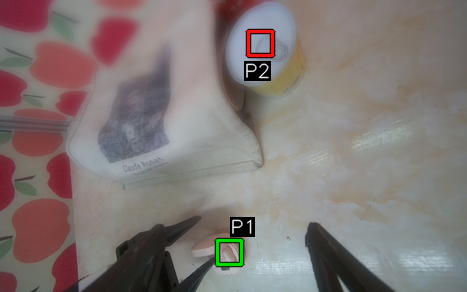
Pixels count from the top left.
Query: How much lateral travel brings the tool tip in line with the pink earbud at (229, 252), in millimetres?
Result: 9 mm to the left
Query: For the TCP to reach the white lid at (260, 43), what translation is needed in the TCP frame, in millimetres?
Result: 24 mm to the right; 96 mm up; 122 mm forward
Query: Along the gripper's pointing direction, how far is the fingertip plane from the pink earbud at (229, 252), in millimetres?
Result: 69 mm
